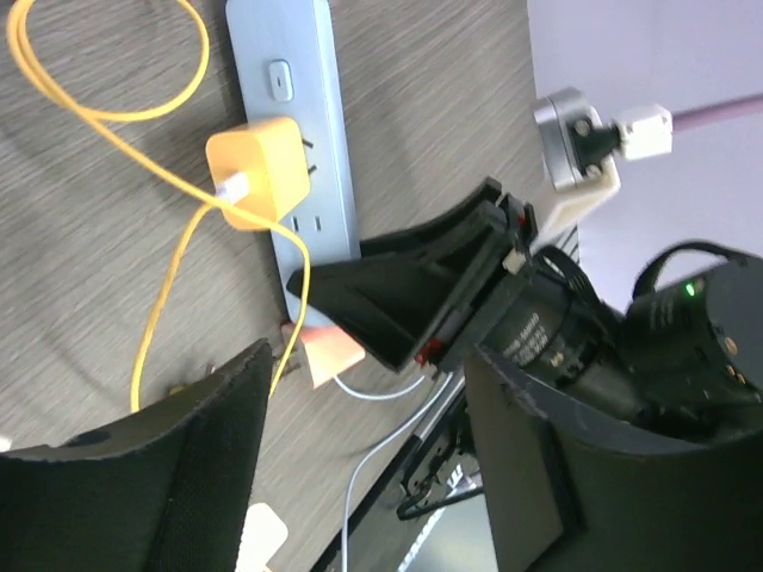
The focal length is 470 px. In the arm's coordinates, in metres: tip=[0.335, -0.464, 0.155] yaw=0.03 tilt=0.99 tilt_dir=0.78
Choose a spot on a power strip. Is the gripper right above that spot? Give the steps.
Power strip: at (315, 89)
Spot straight below the gripper: (177, 277)
Error right in the picture ≈ 0.053 m
Error up in the picture ≈ 0.088 m
Picture right, in the arm's axes = (cos(yaw), sin(yaw)) = (cos(0.03), sin(0.03)) = (1.000, 0.030)
Picture up, in the arm's axes = (-sin(yaw), cos(yaw)) = (-0.030, 1.000)
Move = error right · picture right + error up · picture up = 0.053 · (1.000, 0.030) + 0.088 · (-0.030, 1.000) = (0.050, 0.090) m
Target = tip + move = (0.335, -0.464) + (0.050, 0.090) = (0.385, -0.374) m
Length of the move = √(0.050² + 0.090²) = 0.103 m
Lined up (within 0.02 m)? 0.103 ≥ 0.02, so no
